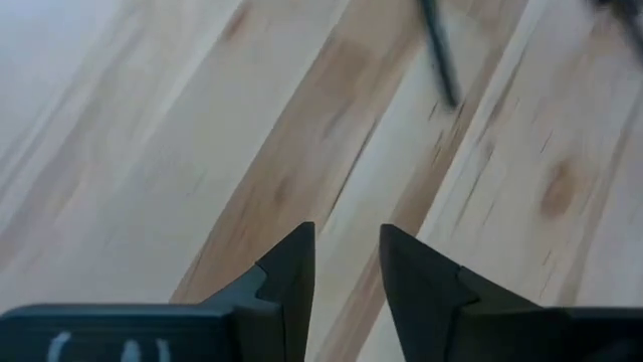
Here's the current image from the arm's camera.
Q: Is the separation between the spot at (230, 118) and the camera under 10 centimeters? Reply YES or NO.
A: NO.
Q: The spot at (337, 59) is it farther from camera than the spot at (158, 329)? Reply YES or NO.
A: YES.
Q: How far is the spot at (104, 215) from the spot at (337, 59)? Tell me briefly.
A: ~12.9 centimeters
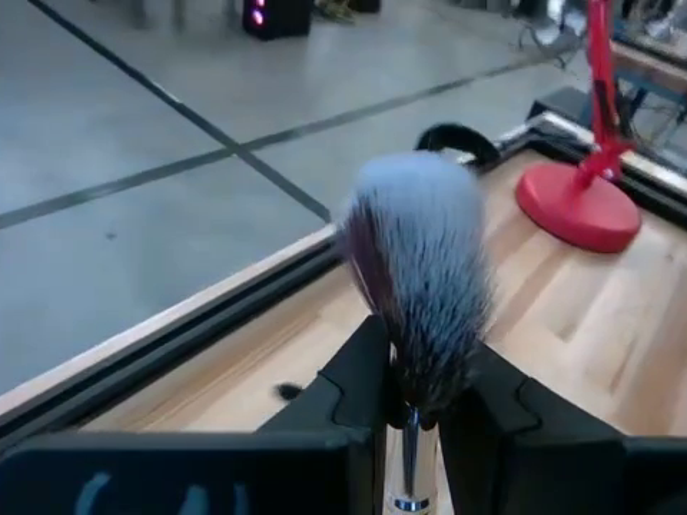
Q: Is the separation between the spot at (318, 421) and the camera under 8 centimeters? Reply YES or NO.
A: YES.
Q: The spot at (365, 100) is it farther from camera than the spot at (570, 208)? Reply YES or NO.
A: YES.
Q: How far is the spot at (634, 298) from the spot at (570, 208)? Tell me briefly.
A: ~11.9 centimeters
